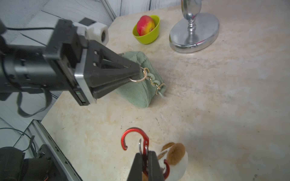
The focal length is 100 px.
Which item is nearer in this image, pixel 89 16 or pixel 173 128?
pixel 173 128

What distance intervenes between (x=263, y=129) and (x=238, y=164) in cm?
7.4

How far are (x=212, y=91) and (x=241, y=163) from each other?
133mm

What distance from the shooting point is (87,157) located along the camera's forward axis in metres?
0.29

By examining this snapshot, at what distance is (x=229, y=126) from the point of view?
20.0cm

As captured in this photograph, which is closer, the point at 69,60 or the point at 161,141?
the point at 69,60

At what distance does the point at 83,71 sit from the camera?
0.381 feet

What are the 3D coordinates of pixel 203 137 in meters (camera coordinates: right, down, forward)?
(0.123, 0.081, 0.209)

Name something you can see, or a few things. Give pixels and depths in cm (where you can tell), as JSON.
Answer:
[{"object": "red clasp", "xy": [123, 141]}, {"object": "decoration", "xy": [175, 158]}, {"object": "bag", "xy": [138, 93], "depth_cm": 23.1}]

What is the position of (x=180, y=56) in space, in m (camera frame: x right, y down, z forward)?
(0.116, -0.111, 0.315)

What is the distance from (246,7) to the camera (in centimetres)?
29.9

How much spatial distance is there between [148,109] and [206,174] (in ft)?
0.56

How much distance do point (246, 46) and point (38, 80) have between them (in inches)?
16.50

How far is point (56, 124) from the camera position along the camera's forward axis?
16.11 inches

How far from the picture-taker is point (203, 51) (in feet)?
0.96

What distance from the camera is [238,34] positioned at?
273mm

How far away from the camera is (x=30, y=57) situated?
0.12 meters

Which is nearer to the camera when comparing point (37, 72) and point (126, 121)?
point (37, 72)
